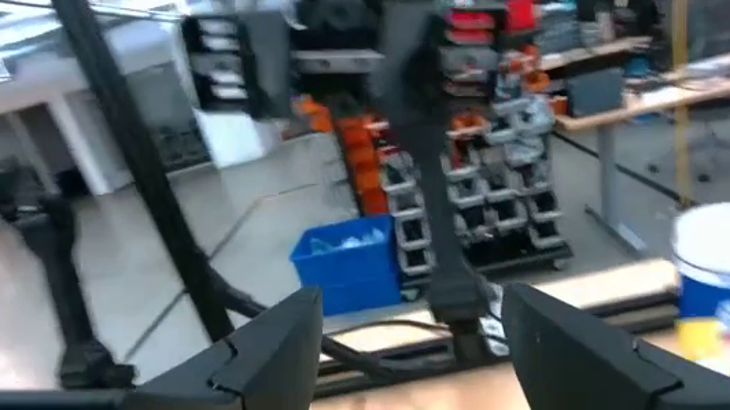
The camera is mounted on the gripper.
<question>how far away is the surface at [476, 150] from the camera in this shot
(in metres)</question>
<answer>2.24</answer>
<question>The surface at [173, 336] and the surface at [264, 261]: which is further from the camera?</question>
<answer>surface at [264, 261]</answer>
<question>Estimate the camera's range to the surface at [688, 284]. (in metres)</question>
<answer>0.49</answer>
<question>Need to know the nearer one: the surface at [22, 137] or the surface at [609, 258].</question>
<answer>surface at [609, 258]</answer>
